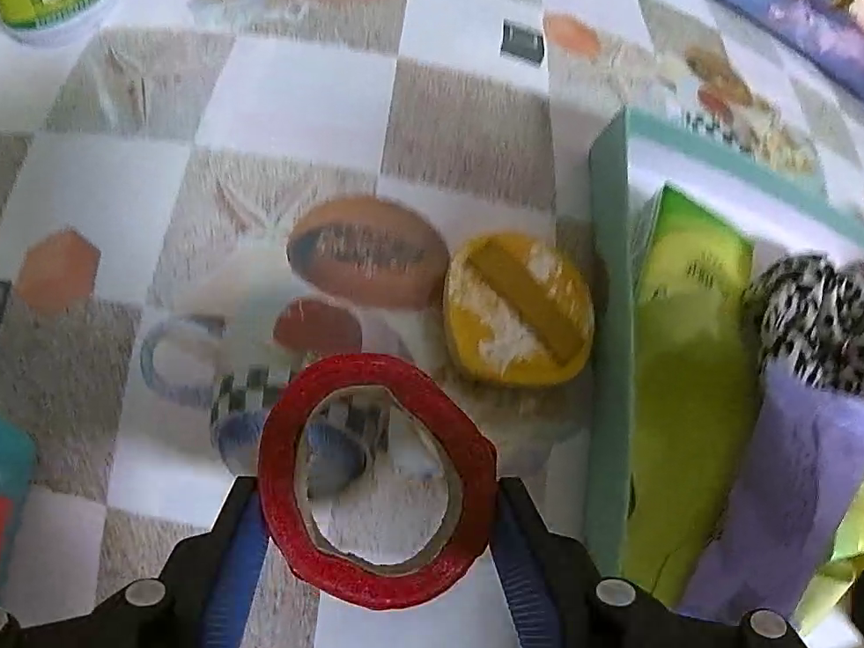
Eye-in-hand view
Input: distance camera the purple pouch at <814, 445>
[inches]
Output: The purple pouch at <814, 445> sits about 4.7in away.
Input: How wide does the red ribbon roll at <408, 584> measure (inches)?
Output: Somewhere near 2.2in.
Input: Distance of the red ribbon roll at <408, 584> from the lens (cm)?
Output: It's about 10.9cm away.
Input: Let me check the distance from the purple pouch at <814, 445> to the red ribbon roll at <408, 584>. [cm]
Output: I get 12.4cm.
